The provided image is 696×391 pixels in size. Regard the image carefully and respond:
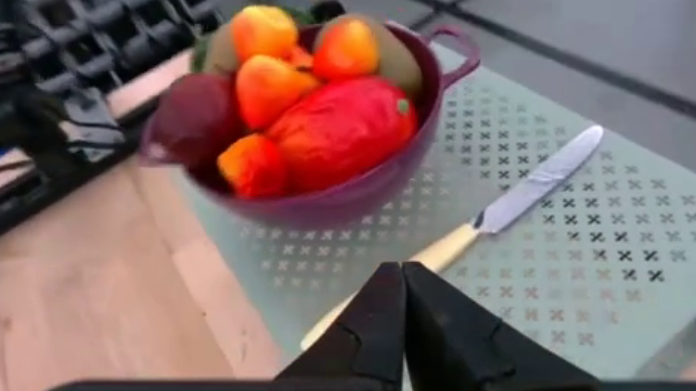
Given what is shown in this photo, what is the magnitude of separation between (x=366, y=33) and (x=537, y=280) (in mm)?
150

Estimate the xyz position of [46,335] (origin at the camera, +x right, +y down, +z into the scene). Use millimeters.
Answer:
(-308, 143, 488)

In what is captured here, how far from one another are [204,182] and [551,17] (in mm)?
2190

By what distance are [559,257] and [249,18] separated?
0.651ft

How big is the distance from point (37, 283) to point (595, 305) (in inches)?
22.28

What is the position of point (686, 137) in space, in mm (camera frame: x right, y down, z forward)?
(1047, -180, 1472)

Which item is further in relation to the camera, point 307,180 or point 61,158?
point 61,158

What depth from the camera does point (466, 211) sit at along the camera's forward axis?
27.7 cm

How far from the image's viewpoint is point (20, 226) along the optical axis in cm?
61.4

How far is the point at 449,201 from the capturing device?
0.285m

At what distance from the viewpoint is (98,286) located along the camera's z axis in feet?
1.689

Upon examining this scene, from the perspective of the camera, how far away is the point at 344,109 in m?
0.221

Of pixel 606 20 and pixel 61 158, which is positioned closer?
pixel 61 158

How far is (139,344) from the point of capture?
454 mm

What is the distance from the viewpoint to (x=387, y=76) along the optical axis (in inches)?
10.05

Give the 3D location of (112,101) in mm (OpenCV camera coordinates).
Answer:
(-365, -145, 745)

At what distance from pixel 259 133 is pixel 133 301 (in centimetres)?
33.7

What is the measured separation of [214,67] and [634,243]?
0.232 metres

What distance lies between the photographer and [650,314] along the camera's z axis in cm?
21.5

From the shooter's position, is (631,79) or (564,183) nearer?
(564,183)

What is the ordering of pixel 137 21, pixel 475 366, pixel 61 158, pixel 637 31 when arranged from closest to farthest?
pixel 475 366
pixel 61 158
pixel 637 31
pixel 137 21

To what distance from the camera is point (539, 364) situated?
60 millimetres

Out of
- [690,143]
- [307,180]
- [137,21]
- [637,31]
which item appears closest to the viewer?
[307,180]
